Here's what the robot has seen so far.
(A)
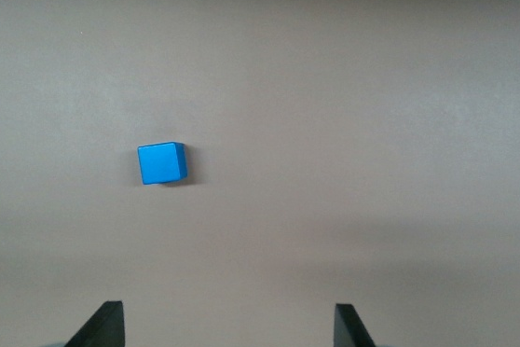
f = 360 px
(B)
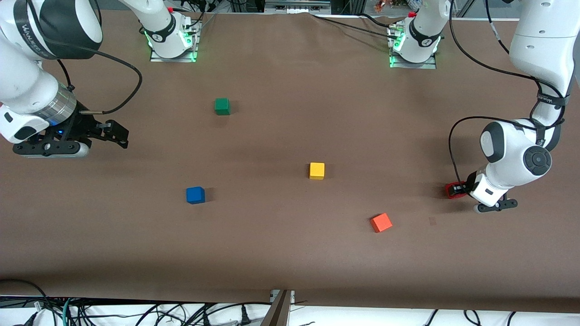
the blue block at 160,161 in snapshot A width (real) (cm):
5.9
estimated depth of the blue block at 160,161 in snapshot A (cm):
45.3
